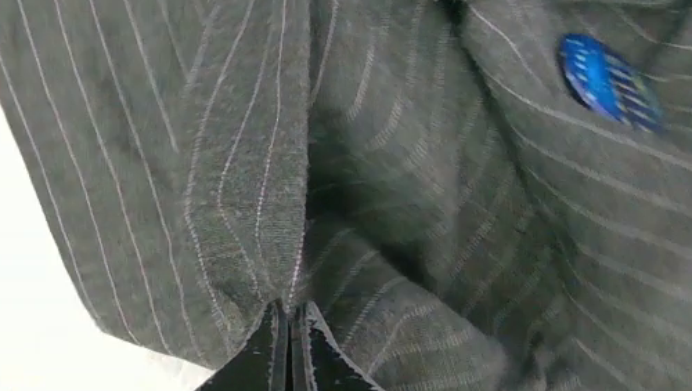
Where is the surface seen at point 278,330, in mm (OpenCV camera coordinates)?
(-13, 27, 117)

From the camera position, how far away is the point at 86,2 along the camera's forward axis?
207mm

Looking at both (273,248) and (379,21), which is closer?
(273,248)

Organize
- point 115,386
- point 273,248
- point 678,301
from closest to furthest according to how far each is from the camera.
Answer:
point 273,248
point 678,301
point 115,386

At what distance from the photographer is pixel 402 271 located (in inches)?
8.20

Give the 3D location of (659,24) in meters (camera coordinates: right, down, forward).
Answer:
(0.111, -0.061, 0.228)

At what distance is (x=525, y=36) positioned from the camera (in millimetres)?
214

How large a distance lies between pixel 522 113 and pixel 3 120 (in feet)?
0.588

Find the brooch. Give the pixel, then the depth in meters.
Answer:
[611,80], 0.220 meters

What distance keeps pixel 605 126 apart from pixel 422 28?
68mm

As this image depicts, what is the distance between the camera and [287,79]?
0.162 m

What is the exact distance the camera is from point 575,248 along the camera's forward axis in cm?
20.7

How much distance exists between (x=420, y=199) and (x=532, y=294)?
0.180ft

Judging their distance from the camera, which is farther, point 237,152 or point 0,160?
point 0,160

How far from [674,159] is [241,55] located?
5.29 inches

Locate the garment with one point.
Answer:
(170, 147)

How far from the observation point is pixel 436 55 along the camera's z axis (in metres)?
0.215

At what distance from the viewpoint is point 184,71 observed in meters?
0.205

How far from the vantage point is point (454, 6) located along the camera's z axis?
22.0 centimetres
